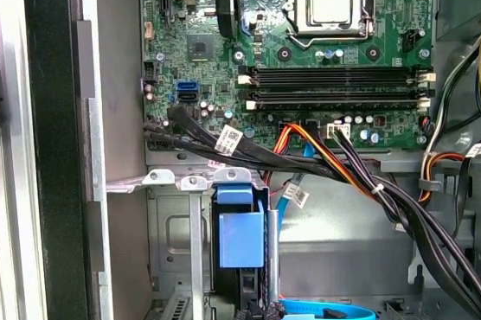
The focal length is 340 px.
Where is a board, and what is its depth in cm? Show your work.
Position in the image: (403, 2)
Endpoints: (157, 64), (430, 64)
Apparent size = 430 - 157 = 273 px
Physical size ≈ 23.1 cm
Distance = focal length * physical size / apparent size = 340 * 23.1 / 273 = 28.8 cm
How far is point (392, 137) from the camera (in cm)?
29.7
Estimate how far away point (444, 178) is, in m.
0.268
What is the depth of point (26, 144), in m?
0.316
